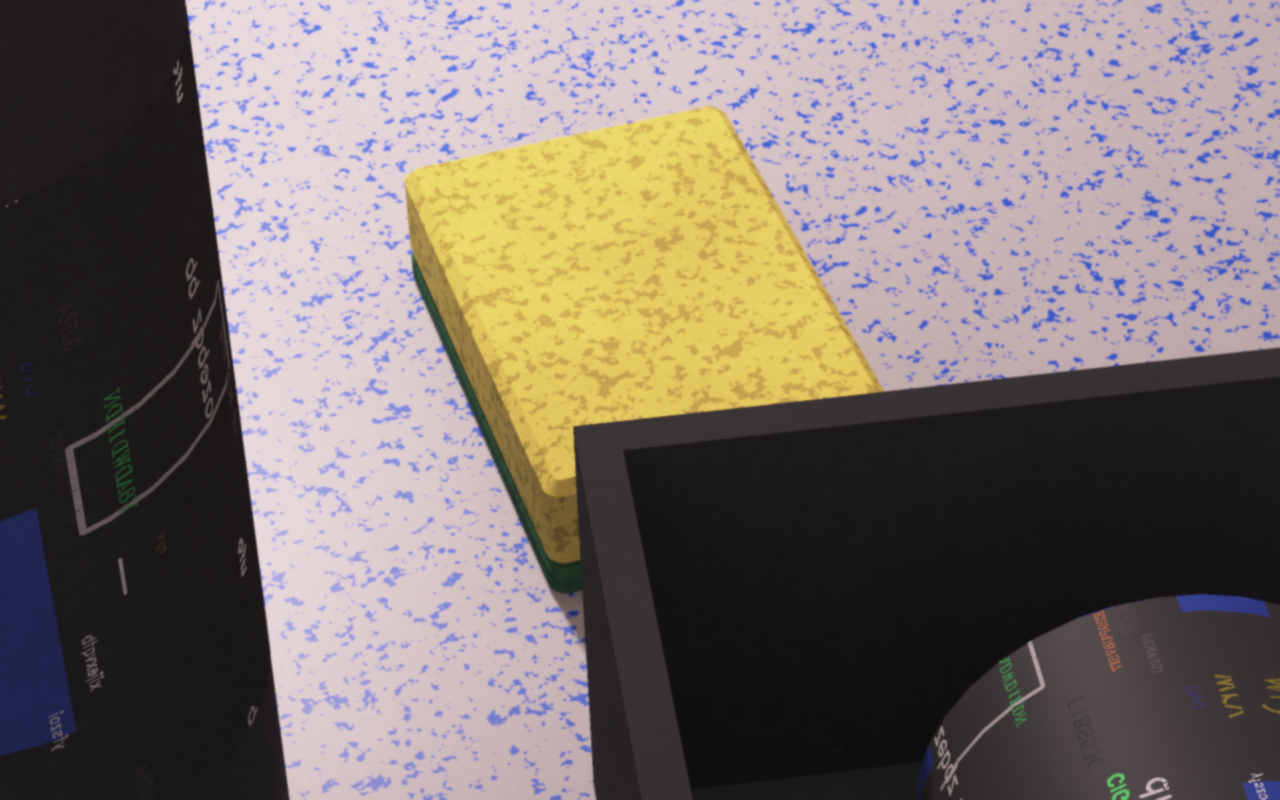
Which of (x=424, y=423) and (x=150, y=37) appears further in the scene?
(x=424, y=423)

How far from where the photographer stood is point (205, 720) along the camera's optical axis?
0.55 metres

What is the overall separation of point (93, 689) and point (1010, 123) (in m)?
0.27

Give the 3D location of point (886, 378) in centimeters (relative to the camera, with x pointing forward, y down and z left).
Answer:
(68.4, -0.4, -4.4)

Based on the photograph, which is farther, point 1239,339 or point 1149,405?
point 1239,339

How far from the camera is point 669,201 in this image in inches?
26.97

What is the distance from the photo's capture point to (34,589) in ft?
1.68

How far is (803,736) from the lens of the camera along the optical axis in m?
0.60

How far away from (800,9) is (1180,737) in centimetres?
29.0

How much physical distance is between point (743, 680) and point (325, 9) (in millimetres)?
237

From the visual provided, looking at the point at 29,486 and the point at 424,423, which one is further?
the point at 424,423

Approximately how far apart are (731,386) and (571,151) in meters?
0.07

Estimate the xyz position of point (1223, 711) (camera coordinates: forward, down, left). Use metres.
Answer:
(0.517, 0.042, -0.078)

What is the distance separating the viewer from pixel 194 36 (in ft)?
2.53

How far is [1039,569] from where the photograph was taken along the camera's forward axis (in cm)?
58.4

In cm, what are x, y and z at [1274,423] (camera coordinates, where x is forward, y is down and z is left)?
(57.1, 0.3, -9.4)

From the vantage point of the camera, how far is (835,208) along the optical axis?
722 millimetres

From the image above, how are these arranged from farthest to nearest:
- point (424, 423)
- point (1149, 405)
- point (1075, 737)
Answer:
point (424, 423) > point (1149, 405) > point (1075, 737)

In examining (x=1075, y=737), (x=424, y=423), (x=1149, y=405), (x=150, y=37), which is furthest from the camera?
(x=424, y=423)

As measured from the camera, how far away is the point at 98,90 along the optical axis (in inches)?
18.78

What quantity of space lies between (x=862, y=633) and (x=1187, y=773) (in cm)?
8.9

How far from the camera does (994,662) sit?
595mm

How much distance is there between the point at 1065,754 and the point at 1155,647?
21 millimetres
